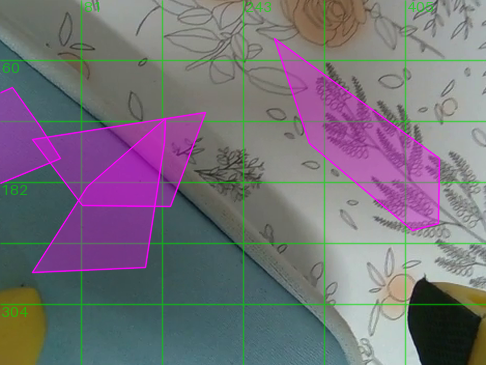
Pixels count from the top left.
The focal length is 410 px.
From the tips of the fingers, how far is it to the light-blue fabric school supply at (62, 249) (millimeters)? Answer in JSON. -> {"answer_mm": 43}
